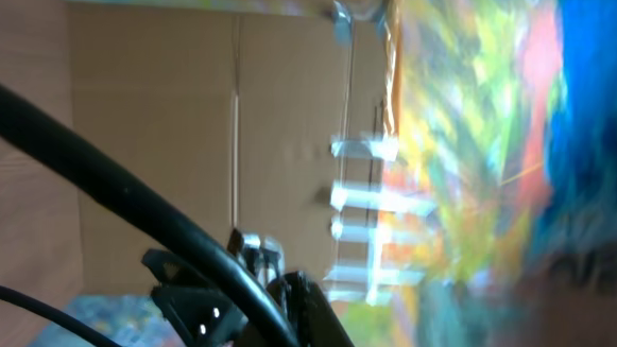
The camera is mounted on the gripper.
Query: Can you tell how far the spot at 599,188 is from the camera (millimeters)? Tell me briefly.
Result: The z-distance from the camera to the spot at 599,188 is 1128 mm.
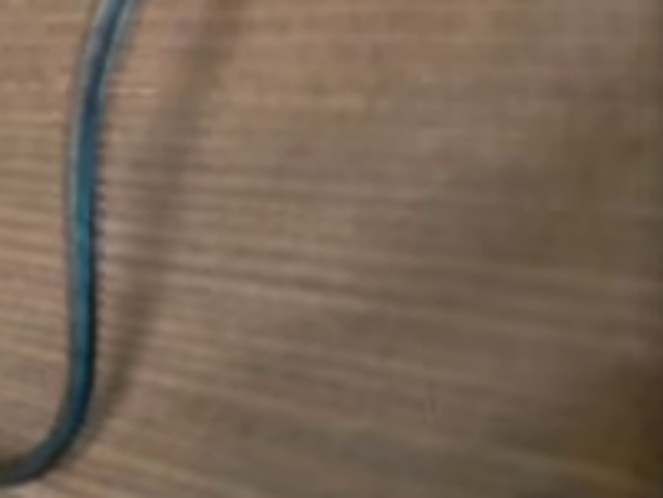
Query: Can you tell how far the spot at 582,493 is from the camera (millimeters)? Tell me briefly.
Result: The z-distance from the camera to the spot at 582,493 is 147 mm.
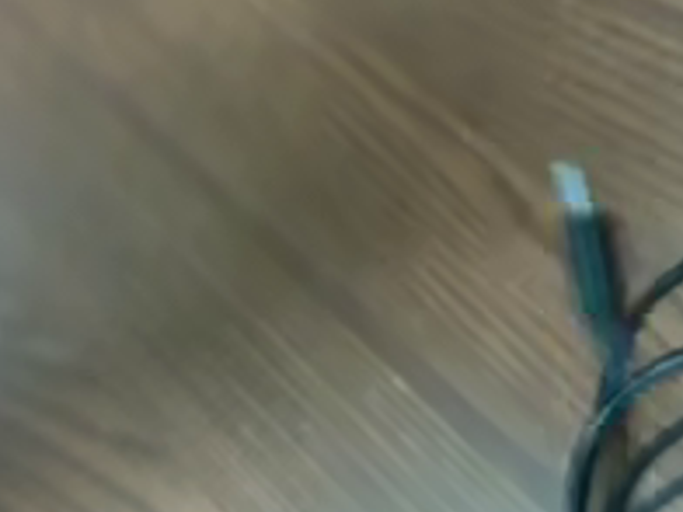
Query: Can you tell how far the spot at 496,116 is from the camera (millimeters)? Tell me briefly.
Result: The z-distance from the camera to the spot at 496,116 is 392 mm.
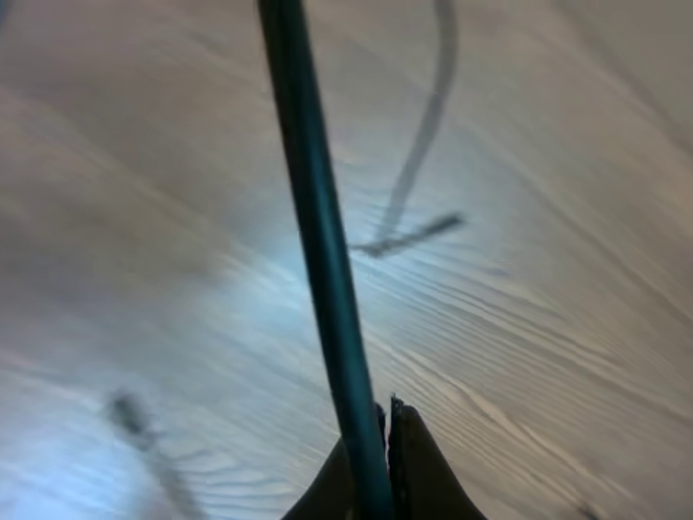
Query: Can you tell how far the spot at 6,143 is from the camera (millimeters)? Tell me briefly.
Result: The z-distance from the camera to the spot at 6,143 is 367 mm.
